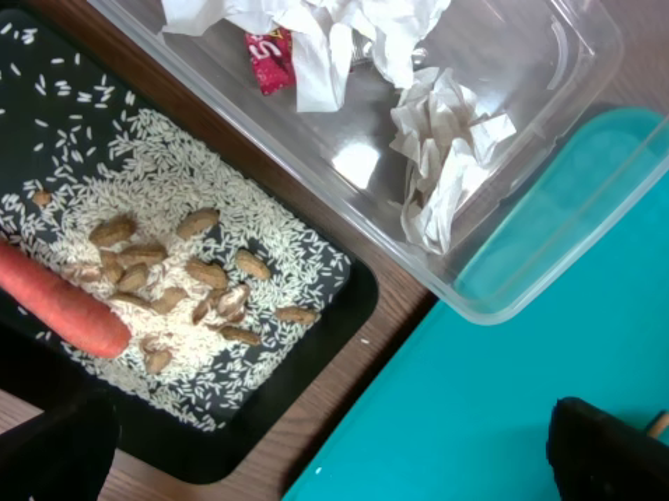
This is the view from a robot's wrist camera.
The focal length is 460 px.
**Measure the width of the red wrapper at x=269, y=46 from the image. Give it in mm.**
20

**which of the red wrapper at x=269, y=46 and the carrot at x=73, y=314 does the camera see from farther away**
carrot

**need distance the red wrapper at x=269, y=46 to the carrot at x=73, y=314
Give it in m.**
0.190

